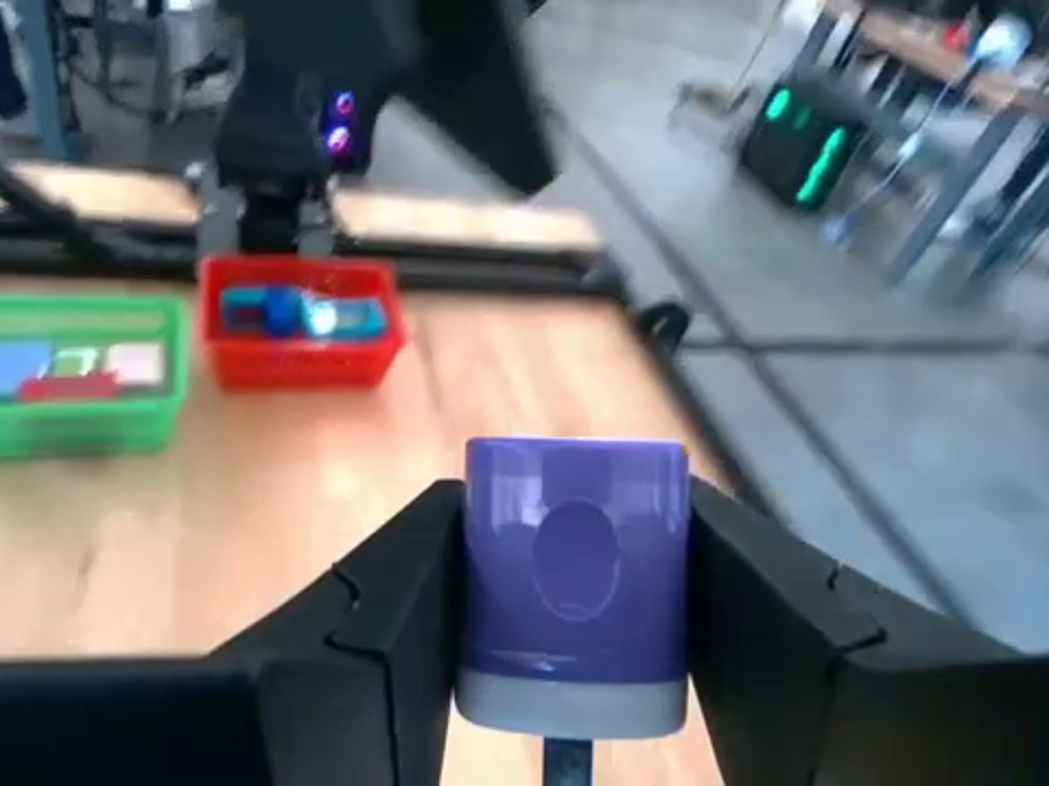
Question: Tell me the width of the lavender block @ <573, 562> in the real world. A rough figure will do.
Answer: Approximately 3 cm

